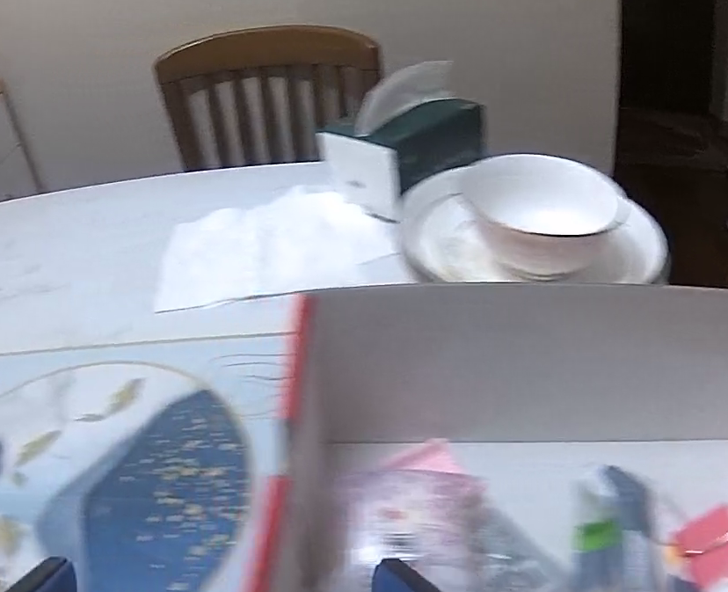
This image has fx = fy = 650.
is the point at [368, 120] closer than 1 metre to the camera yep
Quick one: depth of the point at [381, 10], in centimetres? about 121.8 centimetres
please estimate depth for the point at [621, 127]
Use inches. about 106.0 inches
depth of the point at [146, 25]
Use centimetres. about 121.3 centimetres
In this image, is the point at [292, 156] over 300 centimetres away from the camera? nope
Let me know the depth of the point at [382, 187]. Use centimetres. about 57.7 centimetres
